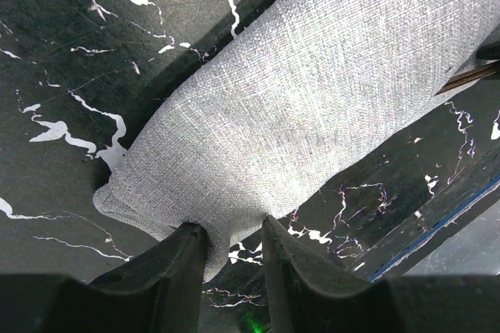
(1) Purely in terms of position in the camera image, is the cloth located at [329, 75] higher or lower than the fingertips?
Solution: higher
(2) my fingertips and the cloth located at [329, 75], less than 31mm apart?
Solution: no
